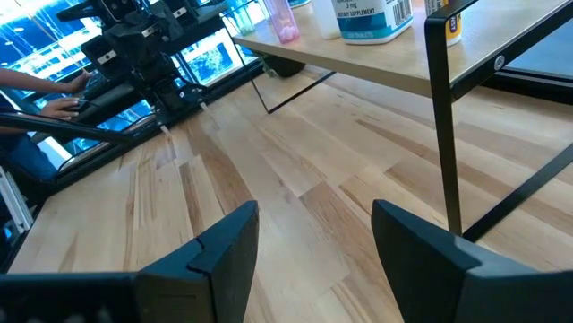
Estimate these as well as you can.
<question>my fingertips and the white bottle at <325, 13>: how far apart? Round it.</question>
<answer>roughly 0.21 m</answer>
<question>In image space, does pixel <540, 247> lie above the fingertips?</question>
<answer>no</answer>
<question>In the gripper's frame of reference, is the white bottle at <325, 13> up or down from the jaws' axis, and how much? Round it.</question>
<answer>up 0.09 m</answer>
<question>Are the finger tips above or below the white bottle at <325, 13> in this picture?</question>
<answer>below</answer>
